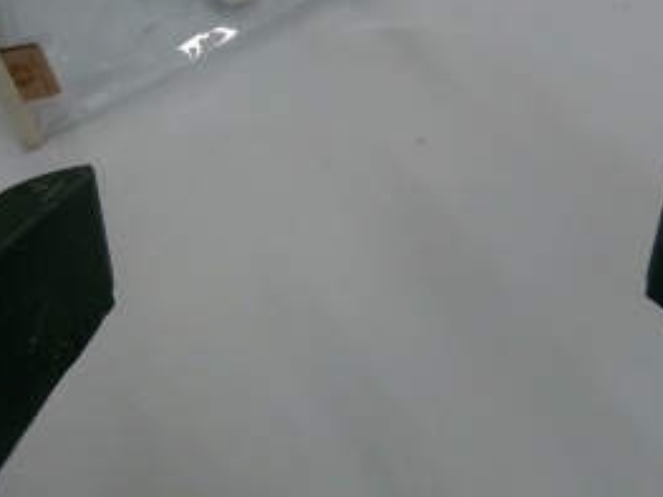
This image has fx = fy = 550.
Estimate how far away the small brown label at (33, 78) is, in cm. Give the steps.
Actual size ≈ 2.8 cm
Opposite edges: (17, 45), (43, 97)
Size in pixels = √((43 − 17)² + (97 − 45)²) = 58 px
Distance = focal length × actual size / size in pixels = 550 × 2.8 / 58 = 26.6 cm
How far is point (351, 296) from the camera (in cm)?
24.5
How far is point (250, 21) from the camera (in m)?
0.319
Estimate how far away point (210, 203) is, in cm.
26.8
